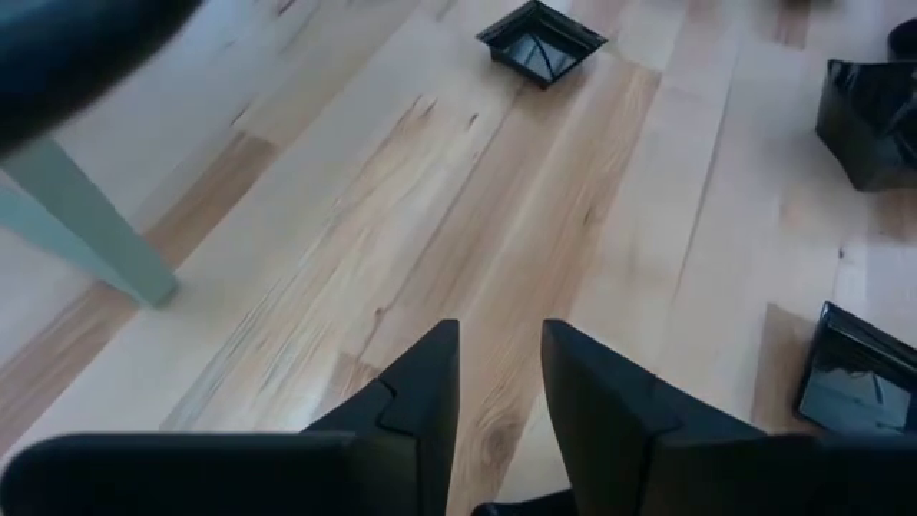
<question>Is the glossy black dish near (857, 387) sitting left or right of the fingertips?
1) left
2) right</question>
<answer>2</answer>
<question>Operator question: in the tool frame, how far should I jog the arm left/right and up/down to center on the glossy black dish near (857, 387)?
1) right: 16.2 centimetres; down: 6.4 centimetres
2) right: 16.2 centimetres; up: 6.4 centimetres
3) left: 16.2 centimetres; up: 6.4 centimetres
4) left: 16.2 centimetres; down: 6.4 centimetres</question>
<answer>1</answer>
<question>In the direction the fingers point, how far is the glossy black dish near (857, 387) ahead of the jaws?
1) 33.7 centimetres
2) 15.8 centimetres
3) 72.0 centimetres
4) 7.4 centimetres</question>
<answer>4</answer>
